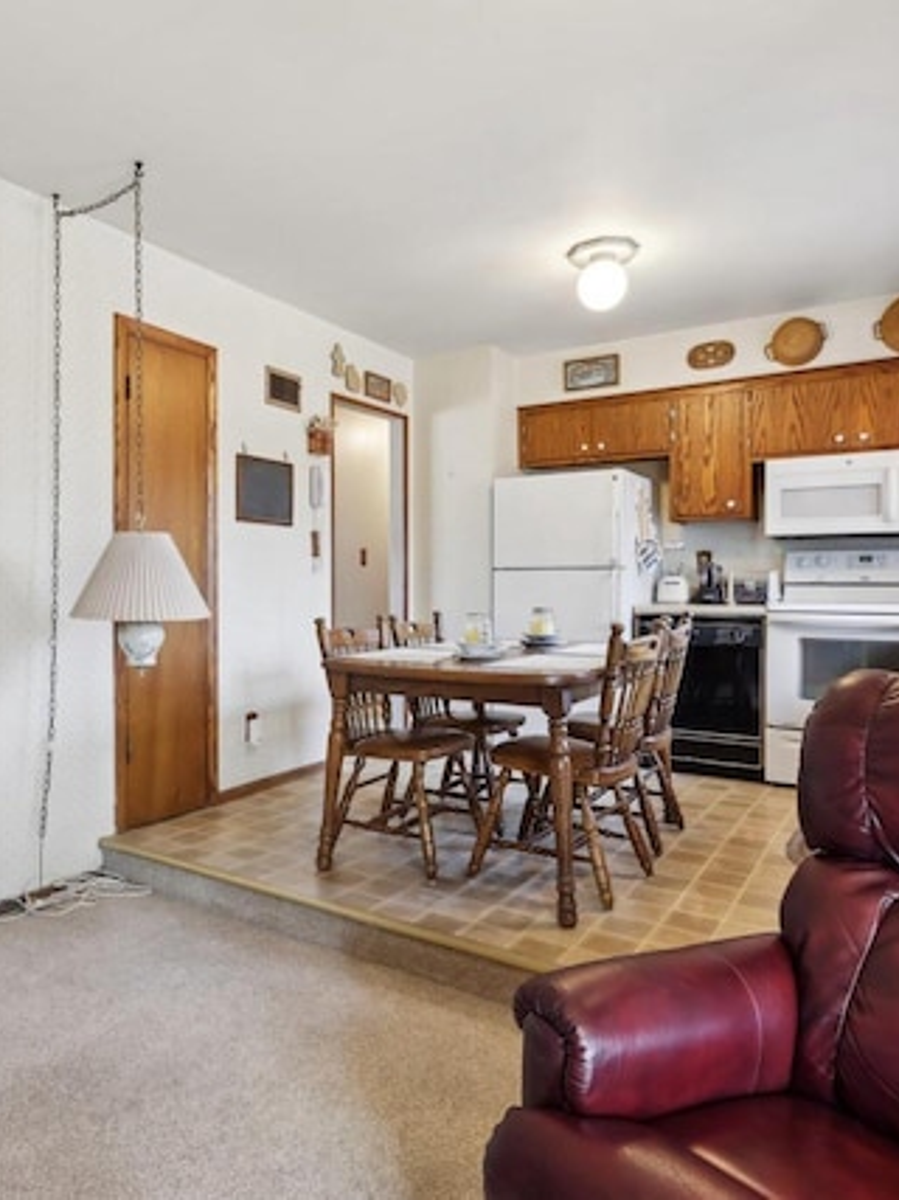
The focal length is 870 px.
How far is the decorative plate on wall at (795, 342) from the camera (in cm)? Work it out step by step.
Endpoints: (766, 342), (825, 342)
True size ≈ 31.9 cm
Size in pixels = 825 − 766 = 59 px
Distance from the camera = focal length × true size / size in pixels = 870 × 31.9 / 59 = 470.4 cm
